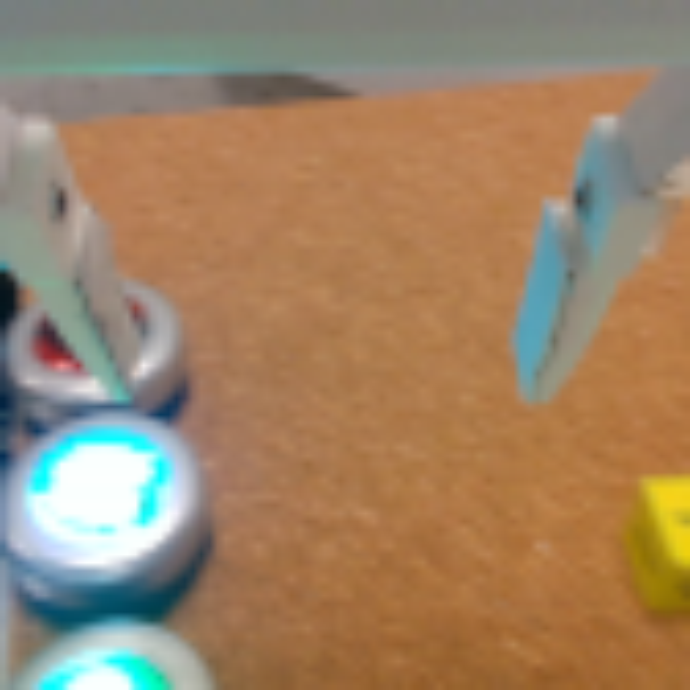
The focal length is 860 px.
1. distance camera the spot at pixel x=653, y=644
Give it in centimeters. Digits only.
29.7
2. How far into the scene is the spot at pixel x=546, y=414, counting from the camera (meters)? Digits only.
0.360
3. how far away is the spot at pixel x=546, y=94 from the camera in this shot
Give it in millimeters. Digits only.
516
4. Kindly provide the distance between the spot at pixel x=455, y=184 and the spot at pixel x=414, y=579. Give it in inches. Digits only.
9.0
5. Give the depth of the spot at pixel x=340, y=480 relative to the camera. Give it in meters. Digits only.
0.338
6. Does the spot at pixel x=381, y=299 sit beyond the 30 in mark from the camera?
no
